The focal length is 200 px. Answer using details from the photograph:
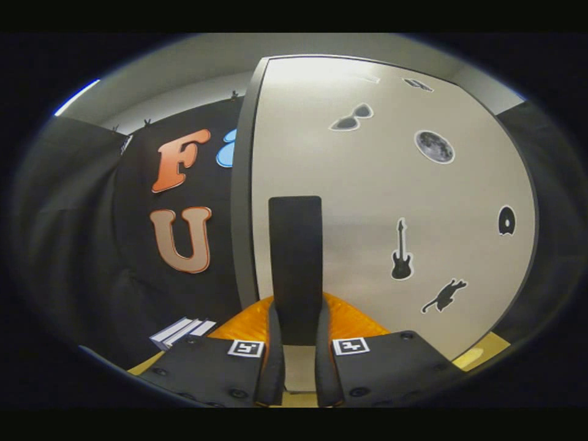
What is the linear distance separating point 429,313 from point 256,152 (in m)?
0.253

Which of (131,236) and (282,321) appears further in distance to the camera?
(131,236)

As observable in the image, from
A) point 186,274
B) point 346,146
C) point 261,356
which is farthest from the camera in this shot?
point 186,274

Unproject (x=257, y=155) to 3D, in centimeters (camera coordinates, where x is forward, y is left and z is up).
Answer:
(17.3, 3.3, 6.9)

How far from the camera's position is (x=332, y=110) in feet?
0.586

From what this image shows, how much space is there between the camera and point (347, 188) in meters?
0.170

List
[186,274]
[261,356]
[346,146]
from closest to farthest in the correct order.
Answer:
[261,356], [346,146], [186,274]

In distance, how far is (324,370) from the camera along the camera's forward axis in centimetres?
5.8

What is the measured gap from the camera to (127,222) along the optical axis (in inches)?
32.73

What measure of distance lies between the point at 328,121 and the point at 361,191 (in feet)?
0.292

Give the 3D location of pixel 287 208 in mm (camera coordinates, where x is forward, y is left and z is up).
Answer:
(119, 4, 8)

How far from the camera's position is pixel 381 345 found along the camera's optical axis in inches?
2.62

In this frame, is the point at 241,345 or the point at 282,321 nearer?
the point at 241,345

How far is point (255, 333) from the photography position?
0.295 feet

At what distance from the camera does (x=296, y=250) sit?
0.120 metres

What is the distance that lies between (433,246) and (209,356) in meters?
0.201

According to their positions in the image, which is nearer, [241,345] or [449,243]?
[241,345]

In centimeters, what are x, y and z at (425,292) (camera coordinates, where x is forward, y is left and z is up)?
(15.7, -13.2, -8.1)

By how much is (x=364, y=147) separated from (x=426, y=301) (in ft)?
0.614

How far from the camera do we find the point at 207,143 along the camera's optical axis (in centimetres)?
80.5

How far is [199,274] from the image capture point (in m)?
0.764

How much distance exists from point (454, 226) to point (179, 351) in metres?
0.242

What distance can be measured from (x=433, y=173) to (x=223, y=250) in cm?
74.4
